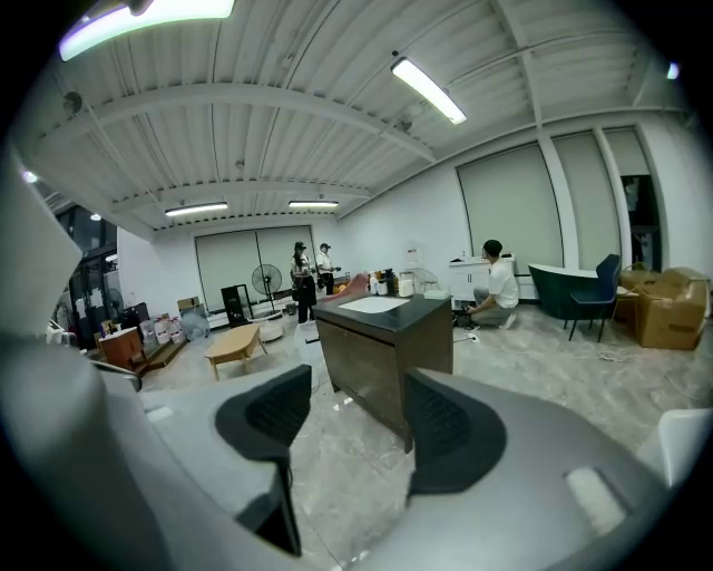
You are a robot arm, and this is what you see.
### Of the cabinet at pixel (383, 358) and the spot at pixel (245, 168), which is a longer way from the camera?
the spot at pixel (245, 168)

### How much extra distance from the camera does the spot at pixel (319, 209) have compared with the spot at pixel (423, 355)? [cm] Round it. Don't use digits.
four hundred nineteen centimetres

### From the camera, how far is the spot at pixel (433, 346)? [cm] Round it. Don't use digits.
seventy-one centimetres

### From the camera, how far is the spot at pixel (418, 260)? [cm] Round it. Don't use digits.
three hundred fifty-five centimetres

### I'd like to know the distance between the spot at pixel (245, 168) and the cabinet at pixel (383, 358). [cm] Round it. Don't use digits.
three hundred twenty-three centimetres

### Estimate the camera's range to the spot at pixel (442, 282). [cm] Round it. Don't use digits.
three hundred twenty-seven centimetres

### How far does the spot at pixel (350, 175) lie from the point of view of this shot? [cm] Round it. Don't use digits.
three hundred seventeen centimetres

